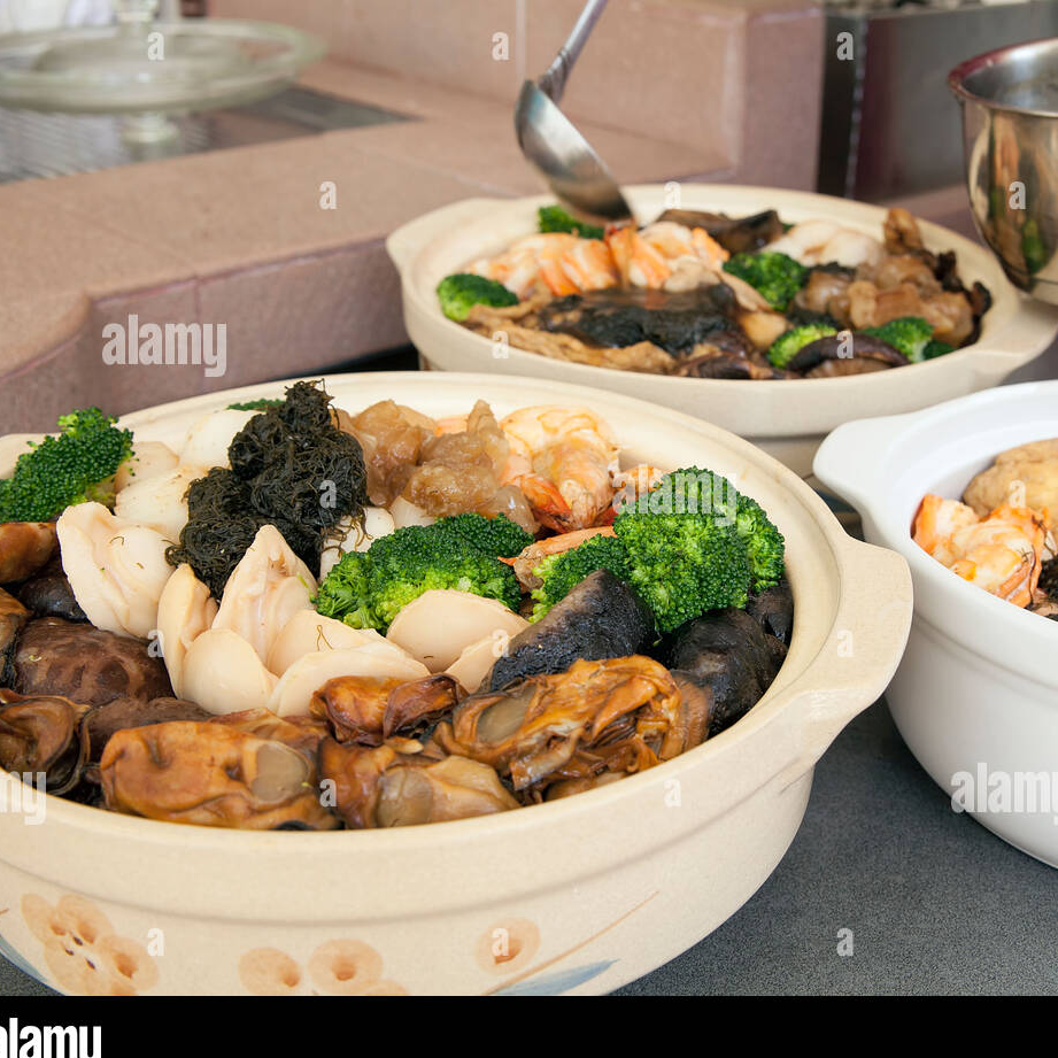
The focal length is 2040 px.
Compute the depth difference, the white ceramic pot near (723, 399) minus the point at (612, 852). 27.9 centimeters farther.
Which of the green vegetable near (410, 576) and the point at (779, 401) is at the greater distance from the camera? the point at (779, 401)
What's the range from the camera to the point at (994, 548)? It's about 81.2 centimeters away.
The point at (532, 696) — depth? It's roughly 67.9 centimeters from the lens.
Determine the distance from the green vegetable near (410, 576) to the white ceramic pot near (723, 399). Just about 21.1 centimeters.
